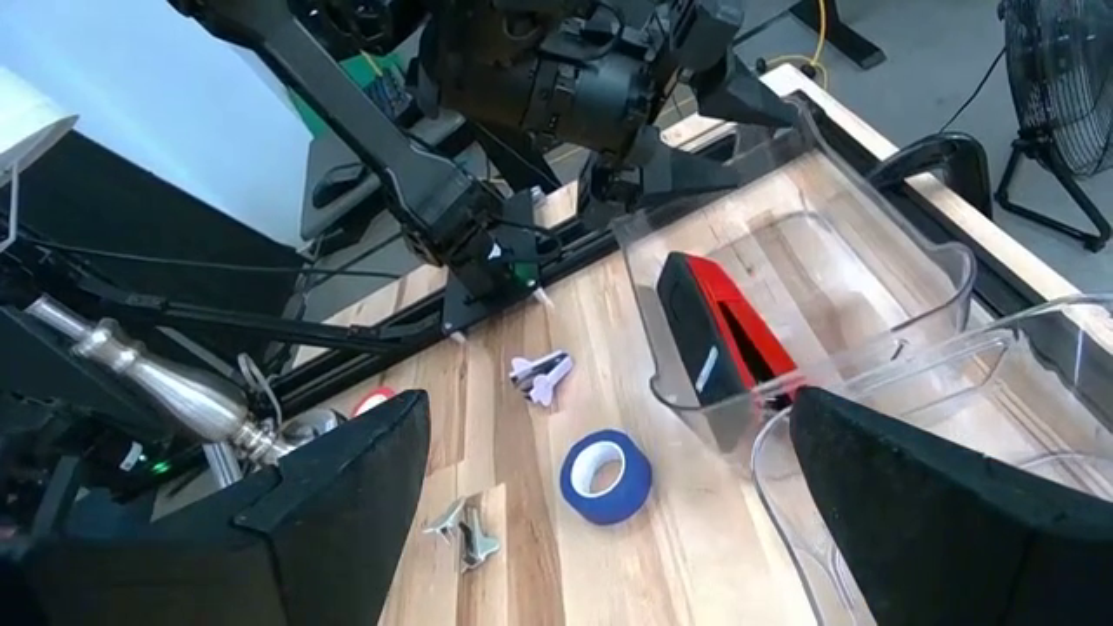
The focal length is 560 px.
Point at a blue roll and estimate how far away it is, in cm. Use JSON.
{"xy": [609, 505], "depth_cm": 37.9}
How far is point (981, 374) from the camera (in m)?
0.331
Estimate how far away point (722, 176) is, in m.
0.393
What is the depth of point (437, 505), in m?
0.491
